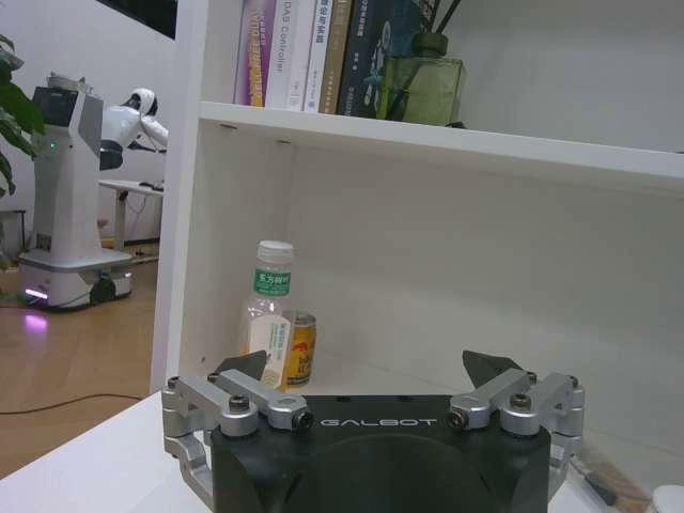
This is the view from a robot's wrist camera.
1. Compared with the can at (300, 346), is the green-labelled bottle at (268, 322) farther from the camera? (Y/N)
N
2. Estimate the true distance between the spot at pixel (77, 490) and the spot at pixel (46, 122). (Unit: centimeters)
262.4 cm
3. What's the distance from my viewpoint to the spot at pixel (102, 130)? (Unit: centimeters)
265.7 cm
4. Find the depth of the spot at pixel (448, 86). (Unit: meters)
0.472 m
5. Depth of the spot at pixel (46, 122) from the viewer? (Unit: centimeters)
232.6 cm
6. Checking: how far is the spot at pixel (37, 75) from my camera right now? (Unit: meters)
3.251 m
